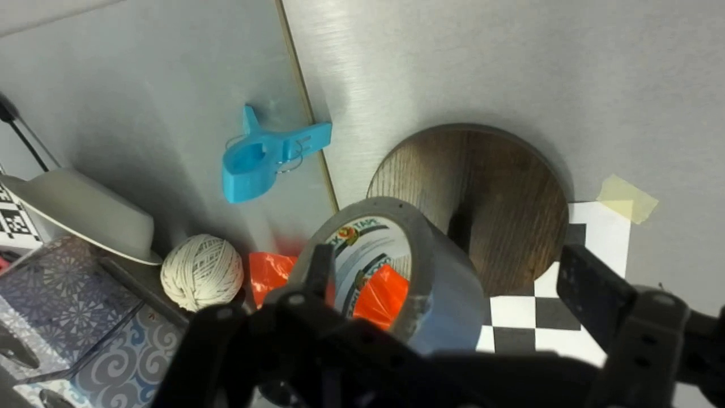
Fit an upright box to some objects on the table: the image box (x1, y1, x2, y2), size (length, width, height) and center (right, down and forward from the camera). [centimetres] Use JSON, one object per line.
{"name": "blue plastic clip", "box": [222, 105, 331, 203], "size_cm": [6.9, 2.4, 11.5], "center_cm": [-7.2, -4.4, 31.4]}

